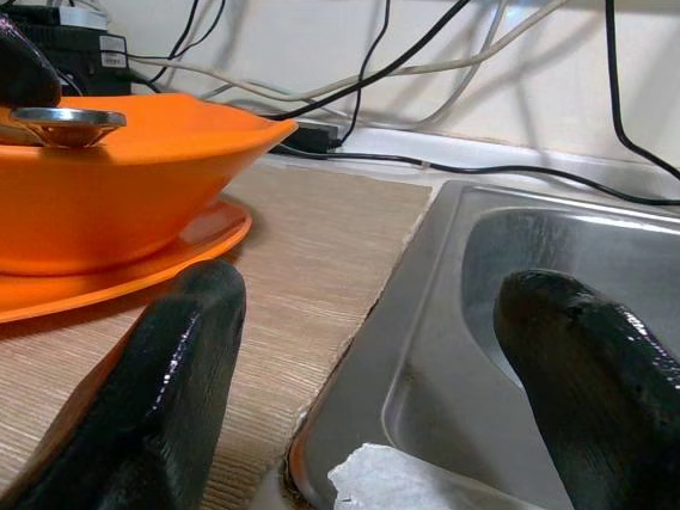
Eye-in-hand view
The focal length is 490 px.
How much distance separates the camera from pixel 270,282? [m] ~0.211 metres.
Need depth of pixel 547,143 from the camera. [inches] ~20.4 inches.
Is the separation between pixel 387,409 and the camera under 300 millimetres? Yes.
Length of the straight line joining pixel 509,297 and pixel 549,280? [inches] ~0.4 inches.
